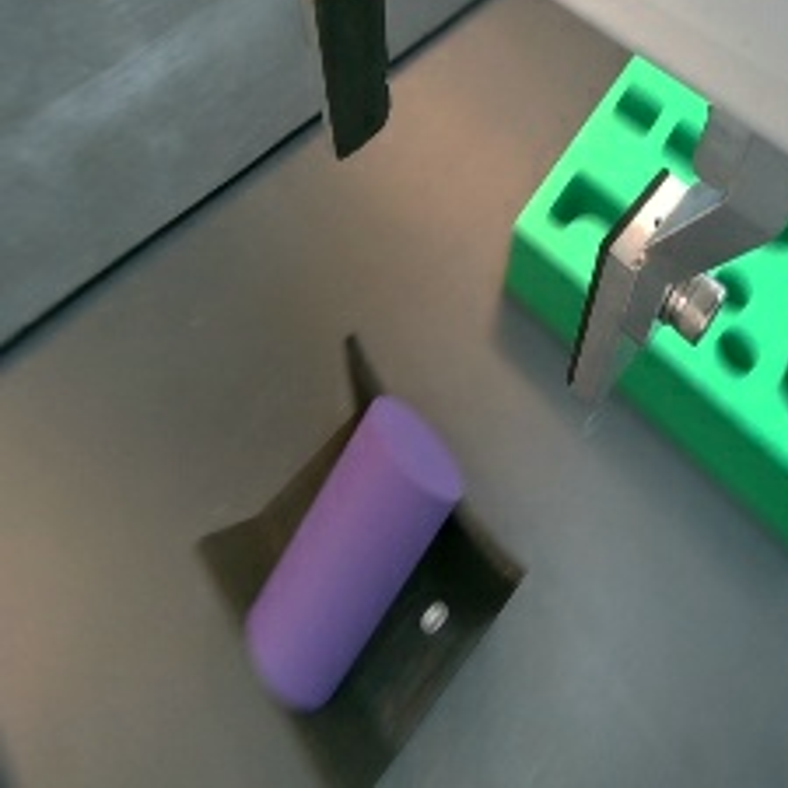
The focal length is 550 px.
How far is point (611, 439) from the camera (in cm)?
33.8
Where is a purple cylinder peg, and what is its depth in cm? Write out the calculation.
Position in the image: (390, 492)
Endpoints: (301, 525), (398, 588)
Span in the image = √((398 - 301)² + (588 - 525)²) = 116 px
Physical span ≈ 4.7 cm
Distance from the camera = focal length · physical span / span in the image = 550 · 4.7 / 116 = 22.3 cm
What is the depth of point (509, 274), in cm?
36.5
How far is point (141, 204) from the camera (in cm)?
36.3
